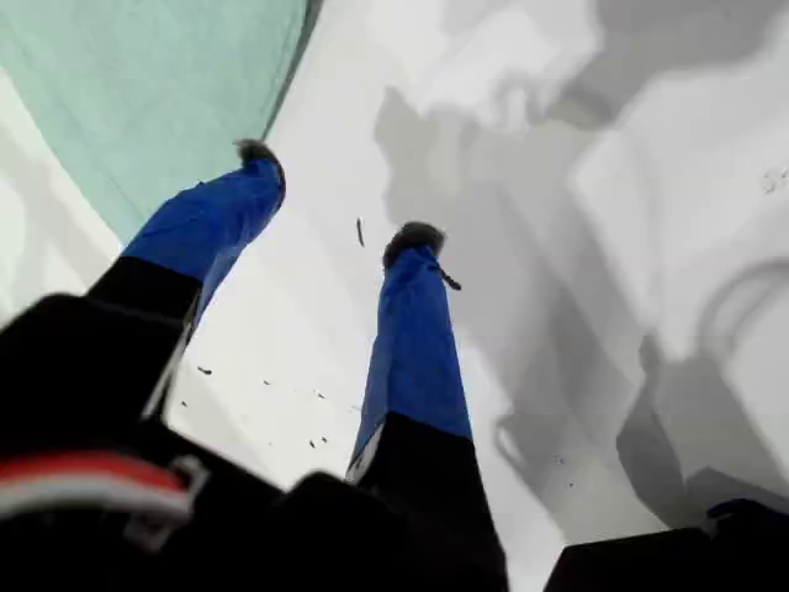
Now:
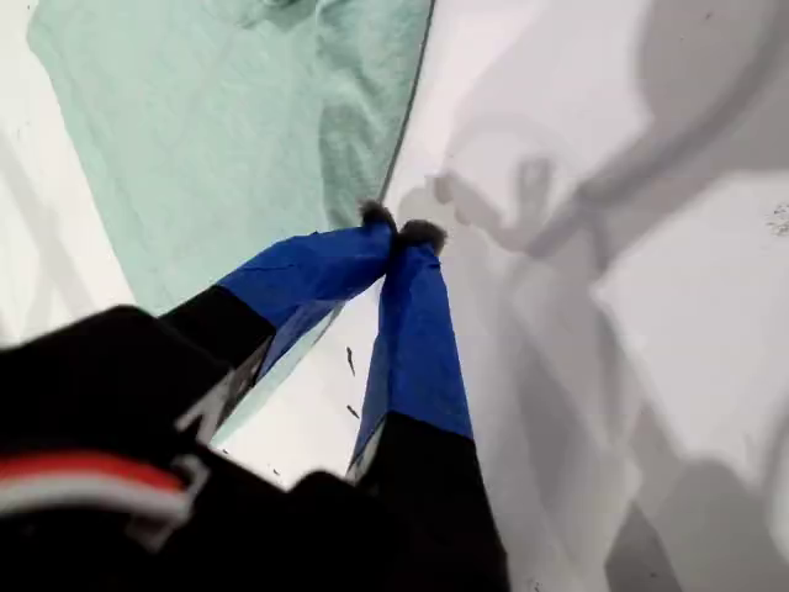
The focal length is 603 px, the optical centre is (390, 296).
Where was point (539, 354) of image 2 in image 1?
[568, 287]
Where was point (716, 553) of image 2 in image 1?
[703, 422]
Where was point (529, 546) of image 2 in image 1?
[555, 433]
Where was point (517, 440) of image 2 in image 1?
[547, 354]
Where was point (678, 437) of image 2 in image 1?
[678, 343]
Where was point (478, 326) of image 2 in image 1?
[516, 267]
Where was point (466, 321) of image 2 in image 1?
[505, 263]
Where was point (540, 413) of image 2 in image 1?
[567, 332]
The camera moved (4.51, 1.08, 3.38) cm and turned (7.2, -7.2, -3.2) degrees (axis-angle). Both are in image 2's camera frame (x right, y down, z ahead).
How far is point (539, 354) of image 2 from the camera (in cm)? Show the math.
In image 1: (568, 287)
Lens distortion: small
Corrected for the turn = (568, 287) rotated by (-7.2, 7.2, 3.2) degrees = (654, 377)
Parallax in x = 654 - 539 = 115 px
Pixels from centre = 654 - 390 = 264 px
Depth = (focal length · move right - pixels from centre · move ahead) / parallax = (603 · 4.51 - 264 · 3.38) / 115 = (2719.53 - 892.32) / 115 = 1827.21 / 115 = 15.9 cm
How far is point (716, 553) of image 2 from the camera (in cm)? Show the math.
In image 1: (703, 422)
Lens distortion: small
Corrected for the turn = (703, 422) rotated by (-7.2, 7.2, 3.2) degrees = (811, 539)
Parallax in x = 811 - 716 = 95 px
Pixels from centre = 811 - 390 = 421 px
Depth = (focal length · move right - pixels from centre · move ahead) / parallax = (603 · 4.51 - 421 · 3.38) / 95 = (2719.53 - 1422.98) / 95 = 1296.55 / 95 = 13.6 cm
